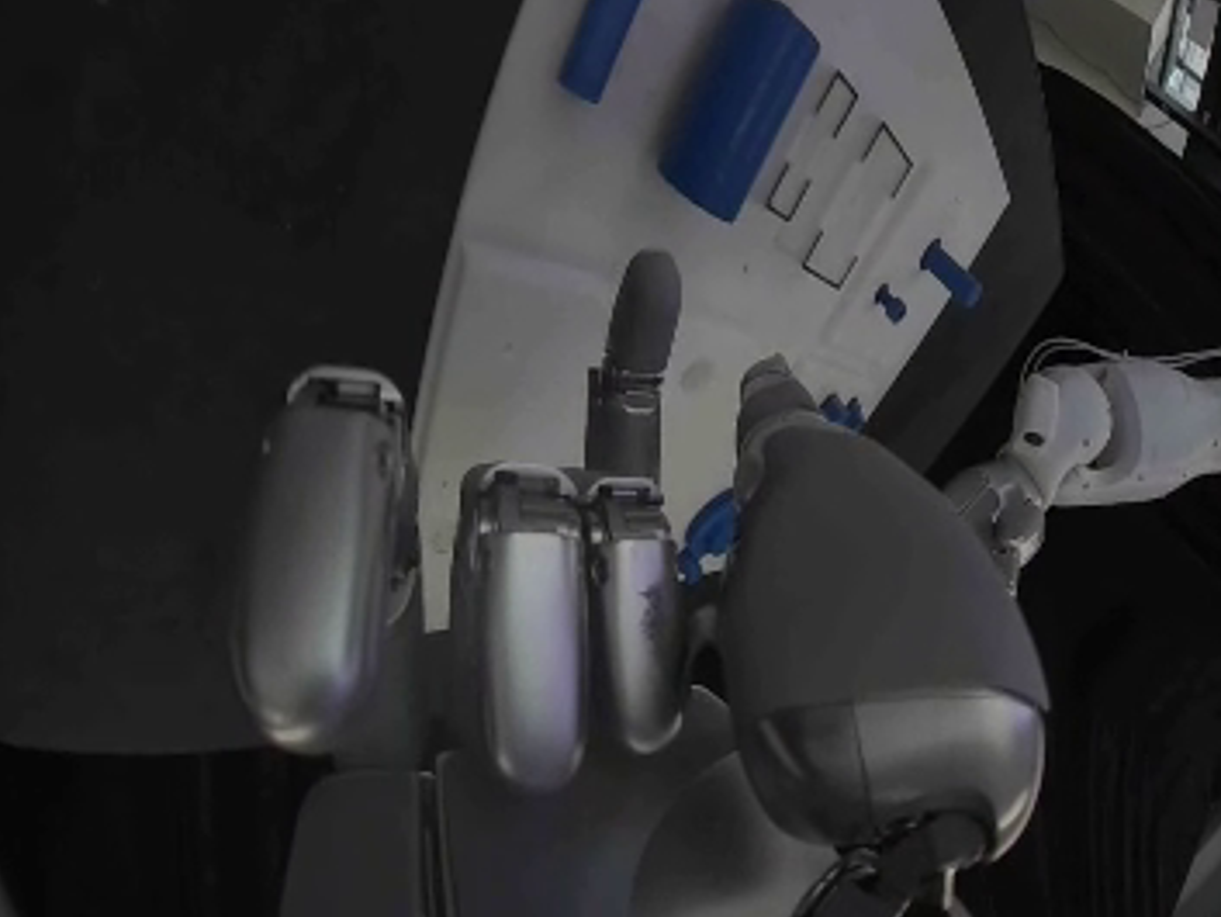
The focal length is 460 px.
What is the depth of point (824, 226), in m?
0.205
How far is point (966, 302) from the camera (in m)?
0.266
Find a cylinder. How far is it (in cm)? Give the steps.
Location: (741, 105)
Edge pixels: (689, 196), (784, 7)
Size in pixels = sqrt((784 - 689)^2 + (196 - 7)^2) = 212 px
Physical size ≈ 5.8 cm
Depth = focal length * physical size / size in pixels = 460 * 5.8 / 212 = 12.6 cm
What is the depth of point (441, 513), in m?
0.192
